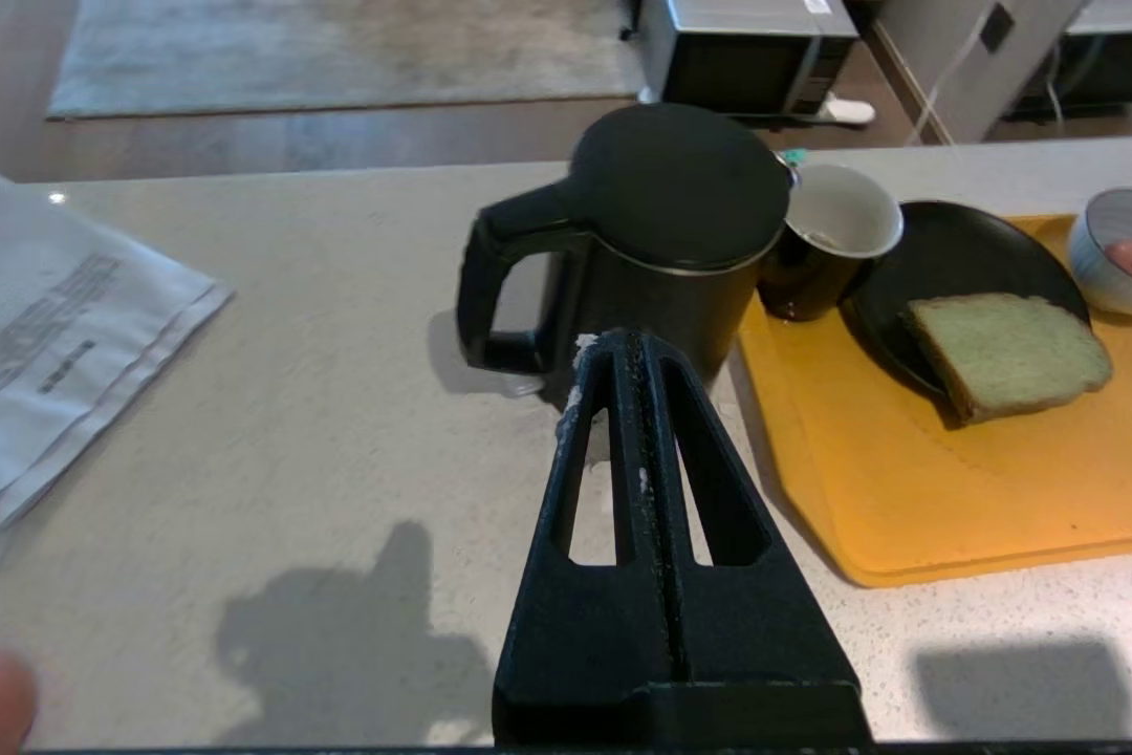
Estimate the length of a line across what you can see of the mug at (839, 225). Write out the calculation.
True size ~ 11.6 cm
Opposite edges: (806, 320), (859, 172)
Size in pixels = sqrt((859 - 806)**2 + (320 - 172)**2) = 157 px
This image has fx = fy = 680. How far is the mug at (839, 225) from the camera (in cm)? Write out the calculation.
Distance = focal length * true size / size in pixels = 680 * 11.6 / 157 = 50.2 cm
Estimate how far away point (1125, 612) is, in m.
0.45
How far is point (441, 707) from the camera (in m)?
0.39
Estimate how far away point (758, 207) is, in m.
0.36
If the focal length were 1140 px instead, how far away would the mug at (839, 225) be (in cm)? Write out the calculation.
Distance = focal length * true size / size in pixels = 1140 * 11.6 / 157 = 84.2 cm
